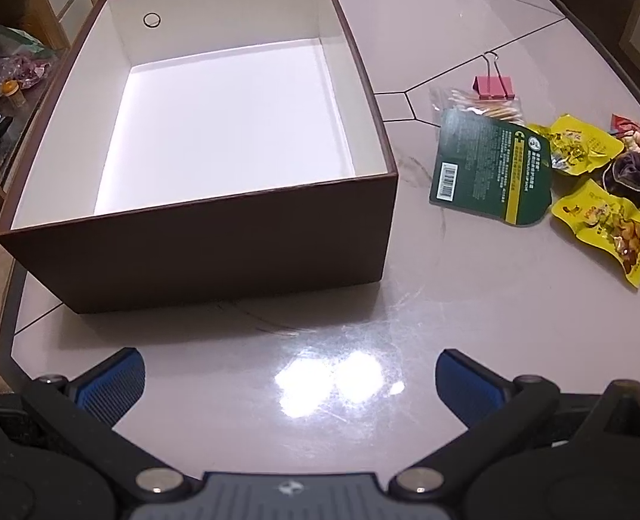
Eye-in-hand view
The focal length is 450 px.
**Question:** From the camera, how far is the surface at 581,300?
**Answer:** 32 centimeters

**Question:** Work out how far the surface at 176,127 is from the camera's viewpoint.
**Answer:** 42 centimeters

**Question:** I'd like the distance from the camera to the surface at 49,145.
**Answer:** 29 centimeters

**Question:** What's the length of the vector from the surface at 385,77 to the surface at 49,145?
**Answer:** 35 centimeters

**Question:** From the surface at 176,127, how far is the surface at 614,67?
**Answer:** 60 centimeters

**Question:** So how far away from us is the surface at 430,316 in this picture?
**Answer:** 32 centimeters

